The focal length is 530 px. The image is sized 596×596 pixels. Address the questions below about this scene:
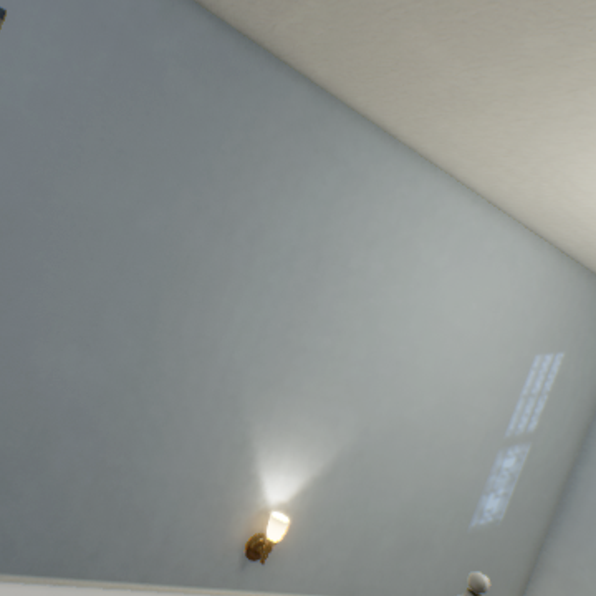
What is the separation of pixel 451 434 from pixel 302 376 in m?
1.25

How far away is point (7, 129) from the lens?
1731 mm

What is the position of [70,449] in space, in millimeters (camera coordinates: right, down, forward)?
(-947, 628, 2069)

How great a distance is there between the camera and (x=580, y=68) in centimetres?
179

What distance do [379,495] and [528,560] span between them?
69.2 inches

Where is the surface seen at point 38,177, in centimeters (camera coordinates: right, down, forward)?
(-96, -44, 182)

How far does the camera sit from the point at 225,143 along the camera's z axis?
2.23 metres

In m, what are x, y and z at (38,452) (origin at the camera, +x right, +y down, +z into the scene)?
(-1.05, 0.62, 1.99)

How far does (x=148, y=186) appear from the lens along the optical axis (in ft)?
6.78

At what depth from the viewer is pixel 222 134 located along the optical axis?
87.3 inches

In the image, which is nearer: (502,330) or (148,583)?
(148,583)

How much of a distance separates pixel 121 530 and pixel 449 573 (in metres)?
2.39

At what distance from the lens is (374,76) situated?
7.25 ft

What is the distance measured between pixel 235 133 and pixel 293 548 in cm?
216

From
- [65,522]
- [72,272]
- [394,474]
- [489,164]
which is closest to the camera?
[72,272]

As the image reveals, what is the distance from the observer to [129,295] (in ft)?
6.90

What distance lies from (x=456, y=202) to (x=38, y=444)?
8.05 ft

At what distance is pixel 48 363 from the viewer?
1956mm

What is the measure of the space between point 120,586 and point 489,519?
2568mm

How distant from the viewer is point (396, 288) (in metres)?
2.96

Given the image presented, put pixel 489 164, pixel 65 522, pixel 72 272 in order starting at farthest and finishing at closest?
pixel 489 164
pixel 65 522
pixel 72 272

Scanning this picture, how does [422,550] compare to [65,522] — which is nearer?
[65,522]

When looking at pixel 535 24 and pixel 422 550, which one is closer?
pixel 535 24
